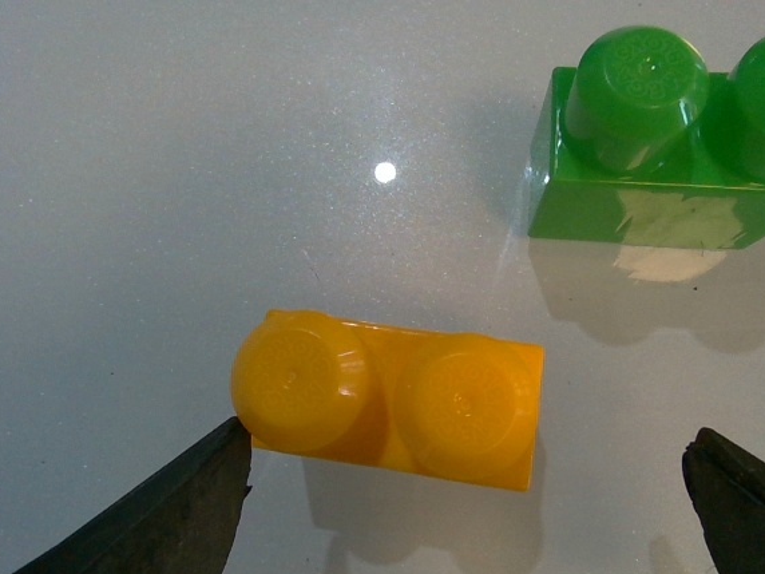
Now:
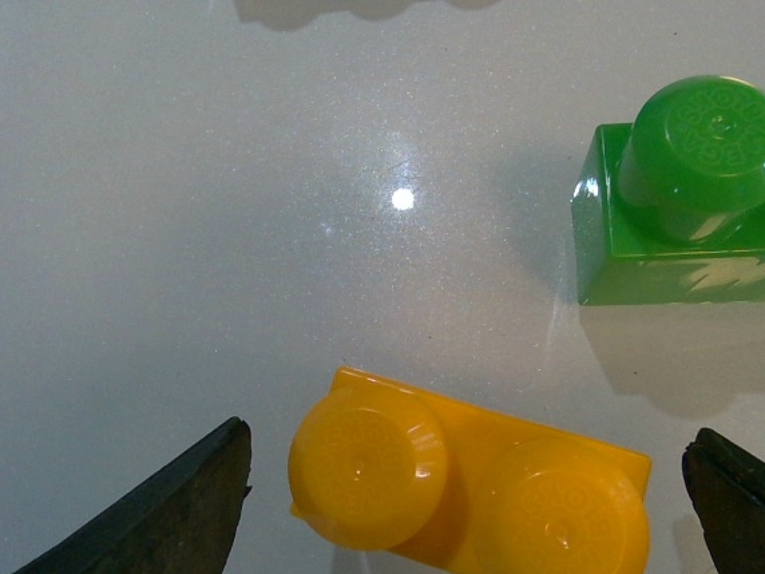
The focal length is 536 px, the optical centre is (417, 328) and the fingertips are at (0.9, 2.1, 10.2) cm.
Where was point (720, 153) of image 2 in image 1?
[645, 87]
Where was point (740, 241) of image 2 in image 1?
[662, 176]
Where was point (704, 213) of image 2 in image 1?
[631, 142]
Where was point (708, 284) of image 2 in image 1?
[636, 218]
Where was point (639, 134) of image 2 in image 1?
[583, 71]
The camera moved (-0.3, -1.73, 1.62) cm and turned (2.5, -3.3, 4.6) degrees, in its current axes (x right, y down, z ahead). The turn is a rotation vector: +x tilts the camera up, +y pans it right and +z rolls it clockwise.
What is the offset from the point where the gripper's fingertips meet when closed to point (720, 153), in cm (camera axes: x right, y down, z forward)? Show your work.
Same point in image 1: (645, 87)
Lens distortion: small
Corrected for the turn = (645, 87) rotated by (-2.5, 3.3, -4.6) degrees = (658, 90)
Parallax in y = 90 − 153 = -63 px
Pixels from centre = 90 − 328 = -238 px
Depth = (focal length × move down − pixels from centre × move ahead) / parallax = (536 × (-1.73) − (-238) × 1.62) / (-63) = (-927.28 − (-385.56)) / (-63) = -541.72 / (-63) = 8.6 cm
Right of the camera = (x − centre x) × depth / focal length = (720 − 417) × 8.6 / 536 = 4.9 cm
Down from the camera = (y − centre y) × depth / focal length = (153 − 328) × 8.6 / 536 = -2.8 cm
From the fingertips = (right, down, depth) − fingertips = (4.9, -2.8, 8.6) − (0.9, 2.1, 10.2) = (4.0, -4.9, -1.6) cm
Would closing now pinch that exact spot? no
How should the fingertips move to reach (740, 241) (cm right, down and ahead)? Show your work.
Same point in image 1: (662, 176)
Lens distortion: small
Corrected for the turn = (662, 176) rotated by (-2.5, 3.3, -4.6) degrees = (685, 177)
Parallax in y = 177 − 241 = -64 px
Pixels from centre = 177 − 328 = -151 px
Depth = (focal length × move down − pixels from centre × move ahead) / parallax = (536 × (-1.73) − (-151) × 1.62) / (-64) = (-927.28 − (-244.62)) / (-64) = -682.66 / (-64) = 10.7 cm
Right of the camera = (x − centre x) × depth / focal length = (740 − 417) × 10.7 / 536 = 6.4 cm
Down from the camera = (y − centre y) × depth / focal length = (241 − 328) × 10.7 / 536 = -1.7 cm
From the fingertips = (right, down, depth) − fingertips = (6.4, -1.7, 10.7) − (0.9, 2.1, 10.2) = (5.5, -3.8, 0.5) cm
Would closing now pinch that exact spot? no
